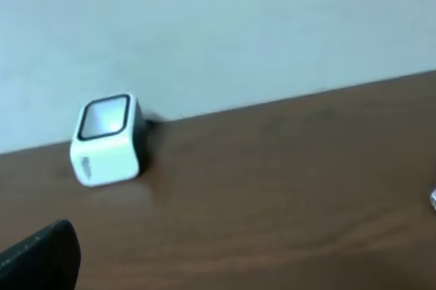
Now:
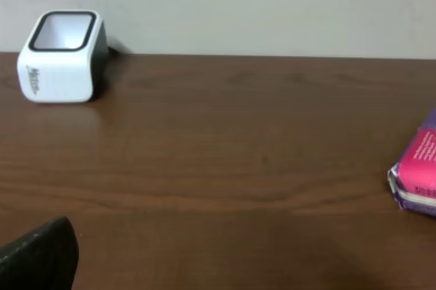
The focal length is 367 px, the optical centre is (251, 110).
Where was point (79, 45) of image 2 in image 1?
[120, 127]
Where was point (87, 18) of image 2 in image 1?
[123, 100]
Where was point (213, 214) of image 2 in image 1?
[268, 268]
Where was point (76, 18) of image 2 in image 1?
[113, 103]
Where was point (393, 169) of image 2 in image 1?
[434, 194]
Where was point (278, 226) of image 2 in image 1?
[332, 270]
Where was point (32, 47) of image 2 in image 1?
[80, 138]
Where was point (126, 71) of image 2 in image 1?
[166, 139]
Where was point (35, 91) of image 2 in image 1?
[89, 177]
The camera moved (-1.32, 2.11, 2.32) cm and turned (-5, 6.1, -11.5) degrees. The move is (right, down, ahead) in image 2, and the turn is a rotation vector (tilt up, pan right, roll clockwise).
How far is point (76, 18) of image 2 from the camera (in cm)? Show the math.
Same point in image 1: (113, 103)
Lens distortion: small
Without the rotation = (113, 103) rotated by (5, -6.1, 11.5) degrees = (73, 37)
Shift in y = 37 - 18 = 19 px
Pixels from centre = 37 - 110 = -73 px
Depth = (focal length × move down - pixels from centre × move ahead) / shift = (367 × 2.11 - (-73) × 2.32) / 19 = (774.37 - (-169.36)) / 19 = 943.73 / 19 = 49.7 cm
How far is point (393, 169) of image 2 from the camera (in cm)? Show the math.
Same point in image 1: (434, 194)
Lens distortion: small
Without the rotation = (434, 194) rotated by (5, -6.1, 11.5) degrees = (369, 187)
Shift in x = 369 - 393 = -24 px
Pixels from centre = 369 - 251 = 118 px
Depth = (focal length × move right - pixels from centre × move ahead) / shift = (367 × (-1.32) - 118 × 2.32) / (-24) = (-484.44 - 273.76) / (-24) = -758.2 / (-24) = 31.6 cm
